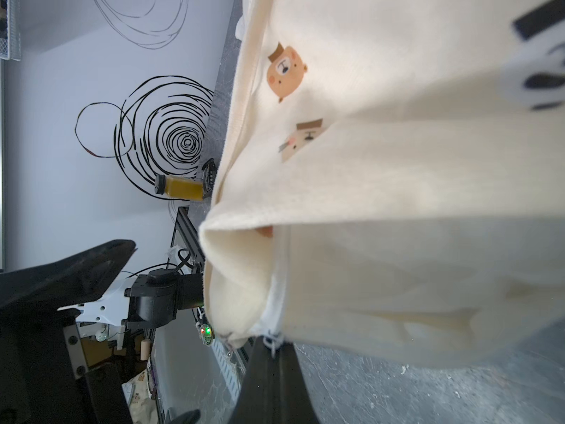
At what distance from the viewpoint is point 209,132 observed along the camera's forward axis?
590mm

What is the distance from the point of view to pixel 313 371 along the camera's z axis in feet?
0.924

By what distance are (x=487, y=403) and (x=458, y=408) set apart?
2.0 cm

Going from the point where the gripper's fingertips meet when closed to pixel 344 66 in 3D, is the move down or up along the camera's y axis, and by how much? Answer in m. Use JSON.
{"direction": "up", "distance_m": 0.121}

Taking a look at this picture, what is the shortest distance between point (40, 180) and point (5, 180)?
0.055m

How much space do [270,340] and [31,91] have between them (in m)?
0.682

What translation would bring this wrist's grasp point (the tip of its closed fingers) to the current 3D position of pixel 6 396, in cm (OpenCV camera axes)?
(-12.4, 2.9, 0.8)

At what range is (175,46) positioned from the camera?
551mm

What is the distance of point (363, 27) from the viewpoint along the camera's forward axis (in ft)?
0.371

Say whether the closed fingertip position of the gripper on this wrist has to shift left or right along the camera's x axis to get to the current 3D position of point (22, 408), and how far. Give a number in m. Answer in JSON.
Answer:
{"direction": "left", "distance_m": 0.120}

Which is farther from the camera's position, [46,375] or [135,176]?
[135,176]

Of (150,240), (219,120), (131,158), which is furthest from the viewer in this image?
(150,240)

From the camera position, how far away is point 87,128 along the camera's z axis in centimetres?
53.0

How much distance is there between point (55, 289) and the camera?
13.4cm

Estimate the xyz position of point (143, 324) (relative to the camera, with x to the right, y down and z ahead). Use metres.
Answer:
(-0.227, 0.170, 0.377)

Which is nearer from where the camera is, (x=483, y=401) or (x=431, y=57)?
(x=431, y=57)

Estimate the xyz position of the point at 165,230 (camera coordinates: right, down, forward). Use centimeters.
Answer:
(-37.5, 5.5, 73.7)

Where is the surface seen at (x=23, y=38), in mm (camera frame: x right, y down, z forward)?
(-489, -305, 422)

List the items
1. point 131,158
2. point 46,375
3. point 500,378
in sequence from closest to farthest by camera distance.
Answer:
1. point 46,375
2. point 500,378
3. point 131,158

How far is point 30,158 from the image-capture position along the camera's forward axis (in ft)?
1.627

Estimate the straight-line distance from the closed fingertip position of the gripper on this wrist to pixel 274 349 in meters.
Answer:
0.017

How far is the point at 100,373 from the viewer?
13.8cm

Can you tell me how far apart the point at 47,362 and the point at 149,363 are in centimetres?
102.3

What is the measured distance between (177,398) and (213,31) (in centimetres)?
89.8

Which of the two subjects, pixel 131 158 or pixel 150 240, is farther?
pixel 150 240

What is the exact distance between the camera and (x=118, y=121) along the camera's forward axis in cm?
55.8

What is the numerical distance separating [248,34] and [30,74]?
1.864 ft
